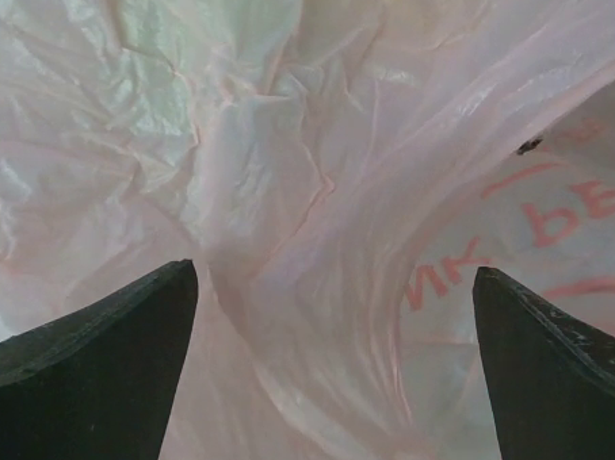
### How far is it, along the gripper's heading, from the fingertips to the bag seen at column 221, row 72?
A: 0.012 metres
B: 0.024 metres
C: 0.017 metres
D: 0.035 metres
D

### The bag seen at column 221, row 72 sits on which side of the fingers, left or right?
A: right
B: left
B

